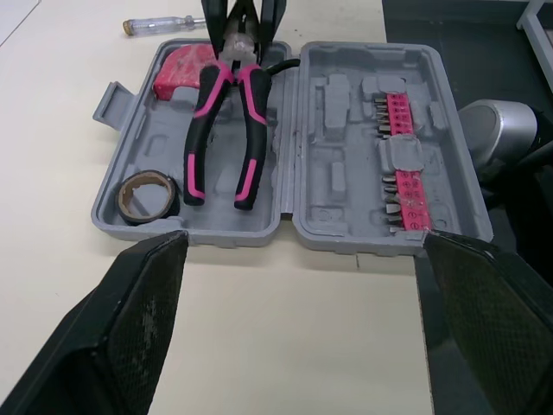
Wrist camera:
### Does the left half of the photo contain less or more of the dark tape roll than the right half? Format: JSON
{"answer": "more"}

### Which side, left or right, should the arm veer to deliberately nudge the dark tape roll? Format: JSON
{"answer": "left"}

